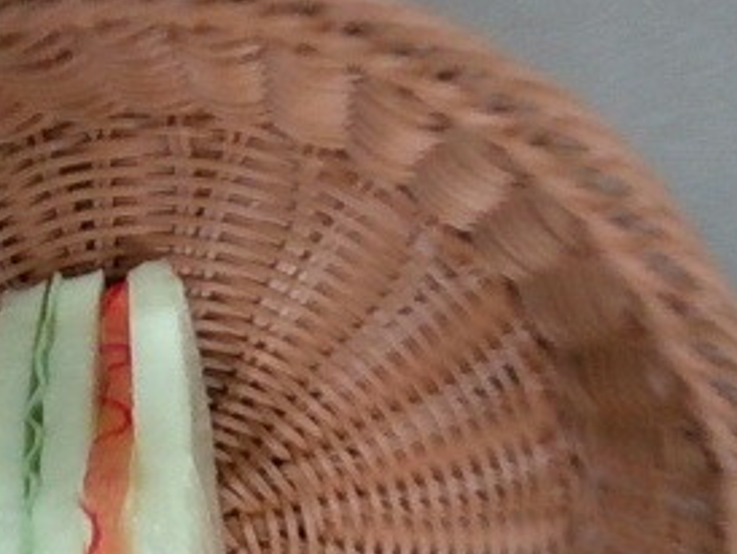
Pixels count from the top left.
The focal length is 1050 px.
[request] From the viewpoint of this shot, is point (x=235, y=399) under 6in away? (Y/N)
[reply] N
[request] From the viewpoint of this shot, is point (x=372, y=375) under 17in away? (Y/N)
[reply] Y
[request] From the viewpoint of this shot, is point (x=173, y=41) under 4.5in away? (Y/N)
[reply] N
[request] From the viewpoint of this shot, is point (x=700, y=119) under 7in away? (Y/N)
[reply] N
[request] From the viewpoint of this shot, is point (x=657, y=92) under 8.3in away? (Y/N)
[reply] N
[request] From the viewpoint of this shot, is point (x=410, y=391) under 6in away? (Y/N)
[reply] N
